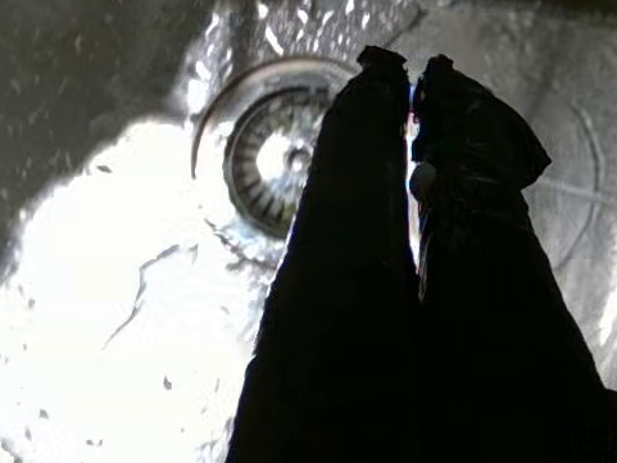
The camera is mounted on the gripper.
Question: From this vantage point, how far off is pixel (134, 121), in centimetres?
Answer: 43.5 cm.

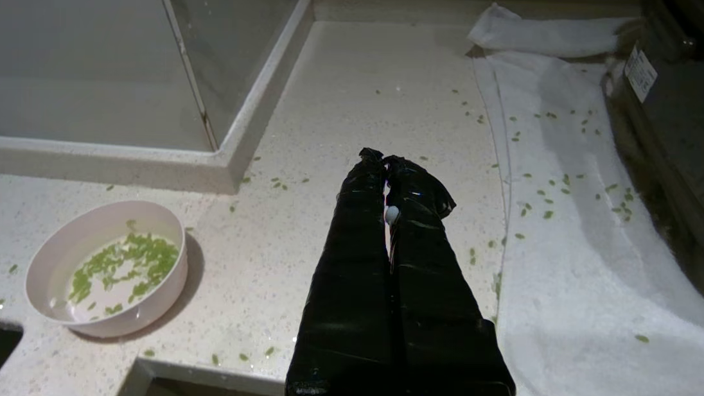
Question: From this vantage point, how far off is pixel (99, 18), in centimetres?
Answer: 32.4 cm.

